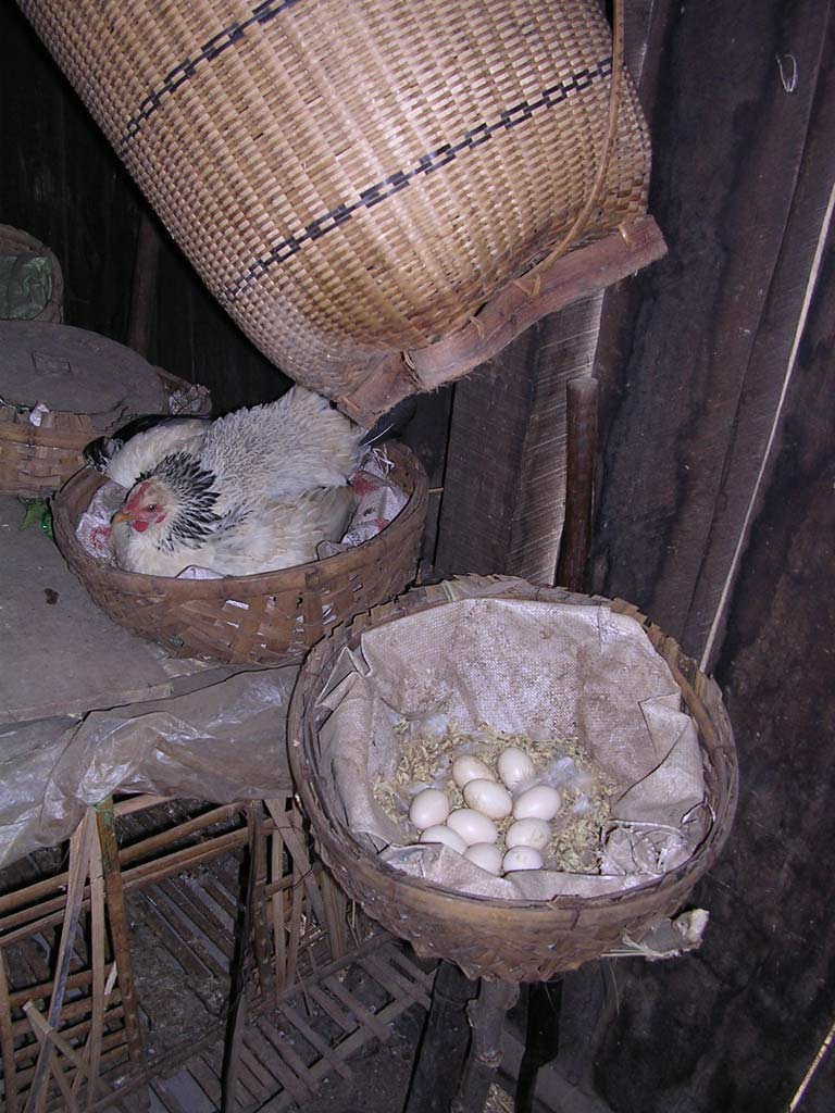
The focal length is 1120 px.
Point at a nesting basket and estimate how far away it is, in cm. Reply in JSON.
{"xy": [484, 917], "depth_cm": 112.9}
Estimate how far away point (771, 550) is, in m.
1.538
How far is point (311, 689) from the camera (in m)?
1.420
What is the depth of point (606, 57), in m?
1.101
